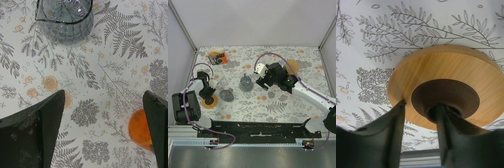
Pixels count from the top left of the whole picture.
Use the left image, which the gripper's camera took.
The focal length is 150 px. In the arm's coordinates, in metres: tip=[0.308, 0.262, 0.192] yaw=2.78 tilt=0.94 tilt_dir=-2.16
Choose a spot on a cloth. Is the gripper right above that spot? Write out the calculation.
Cloth: at (104, 99)
Going straight down, the gripper lands at: (79, 86)
Gap right in the image ≈ 0.055 m
Gap up in the image ≈ -0.029 m
Image right, in the arm's axes = (cos(yaw), sin(yaw)) = (cos(2.78), sin(2.78)) = (-0.935, 0.354)
Image up, in the arm's axes = (-sin(yaw), cos(yaw)) = (-0.354, -0.935)
Move = gap right × image right + gap up × image up = 0.055 × (-0.935, 0.354) + (-0.029) × (-0.354, -0.935) = (-0.041, 0.047) m
Target = tip + move = (0.308, 0.262) + (-0.041, 0.047) = (0.267, 0.309) m
Length of the move = √((-0.041)² + 0.047²) = 0.062 m
Lined up (within 0.02 m)? 0.062 ≥ 0.02, so no
